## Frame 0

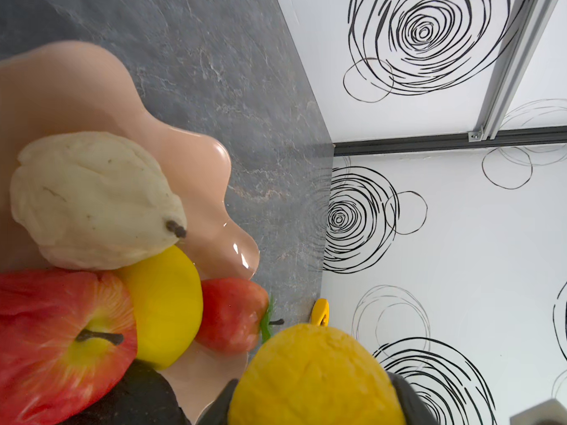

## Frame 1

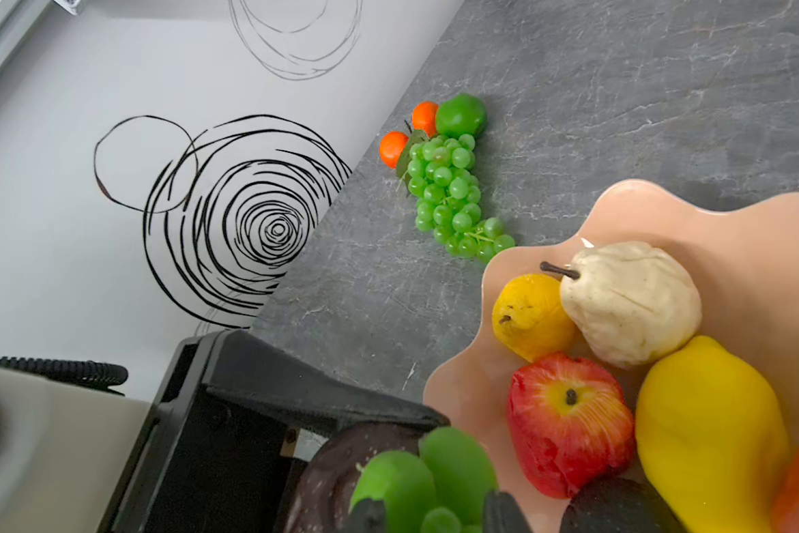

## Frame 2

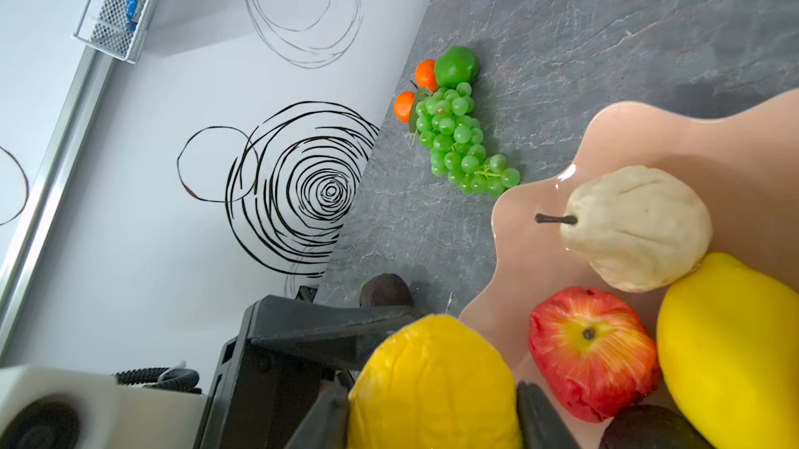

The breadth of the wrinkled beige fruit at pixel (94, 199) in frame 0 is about 72 mm.
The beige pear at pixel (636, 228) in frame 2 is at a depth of 176 mm.
